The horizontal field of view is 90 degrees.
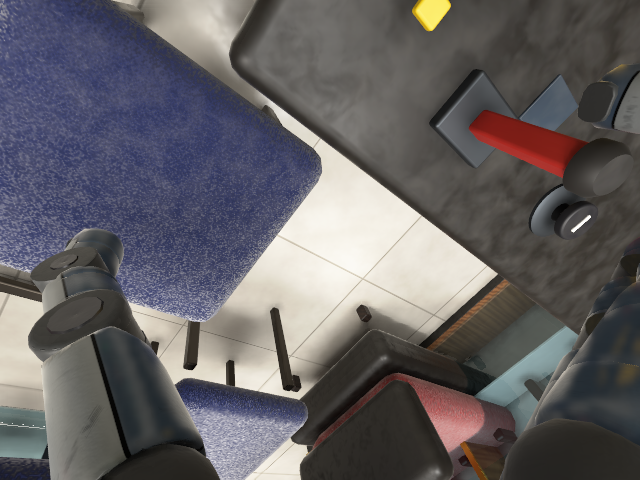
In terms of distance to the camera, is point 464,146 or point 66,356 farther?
point 464,146

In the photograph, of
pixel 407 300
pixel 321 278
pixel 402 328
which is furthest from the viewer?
pixel 402 328

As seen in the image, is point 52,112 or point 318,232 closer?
point 52,112

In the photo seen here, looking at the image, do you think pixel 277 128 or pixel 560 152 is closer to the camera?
pixel 560 152

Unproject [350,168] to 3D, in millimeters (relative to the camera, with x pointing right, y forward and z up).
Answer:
(116, 1208, 271)

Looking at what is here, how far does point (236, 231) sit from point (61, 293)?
0.532m

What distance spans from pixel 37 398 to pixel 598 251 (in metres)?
2.103

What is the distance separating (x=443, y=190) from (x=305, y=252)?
99.0 centimetres

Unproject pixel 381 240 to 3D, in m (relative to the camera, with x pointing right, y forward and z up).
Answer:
(0.278, 1.442, -0.002)

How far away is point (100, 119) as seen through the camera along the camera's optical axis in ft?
1.502

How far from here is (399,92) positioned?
33.2cm

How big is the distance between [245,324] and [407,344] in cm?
77.6

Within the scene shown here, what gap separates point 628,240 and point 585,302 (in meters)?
0.156

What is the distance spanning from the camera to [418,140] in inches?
14.46

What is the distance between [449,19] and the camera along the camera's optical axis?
0.306 meters

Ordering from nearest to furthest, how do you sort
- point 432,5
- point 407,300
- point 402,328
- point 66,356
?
point 66,356 → point 432,5 → point 407,300 → point 402,328

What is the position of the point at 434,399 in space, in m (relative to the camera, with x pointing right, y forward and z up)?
(0.480, 1.337, -0.668)

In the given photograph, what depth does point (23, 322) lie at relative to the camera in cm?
121.9

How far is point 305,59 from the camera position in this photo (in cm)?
29.4

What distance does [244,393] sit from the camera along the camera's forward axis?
981 millimetres

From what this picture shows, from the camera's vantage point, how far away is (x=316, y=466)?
133.1 centimetres

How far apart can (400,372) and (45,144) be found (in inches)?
55.62

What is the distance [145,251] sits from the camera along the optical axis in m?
0.587
